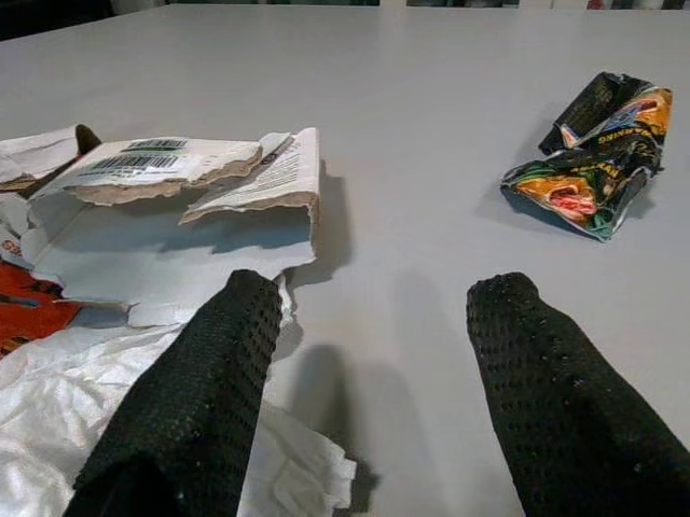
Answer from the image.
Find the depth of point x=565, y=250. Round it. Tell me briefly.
In camera coordinates, point x=565, y=250 has a depth of 16 centimetres.

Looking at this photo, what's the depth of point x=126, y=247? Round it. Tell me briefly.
Point x=126, y=247 is at a depth of 17 centimetres.

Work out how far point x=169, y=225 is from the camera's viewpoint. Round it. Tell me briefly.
From the lens, point x=169, y=225 is about 18 centimetres away.

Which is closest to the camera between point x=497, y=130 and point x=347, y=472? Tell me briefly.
Between point x=497, y=130 and point x=347, y=472, the one that comes first in depth is point x=347, y=472.

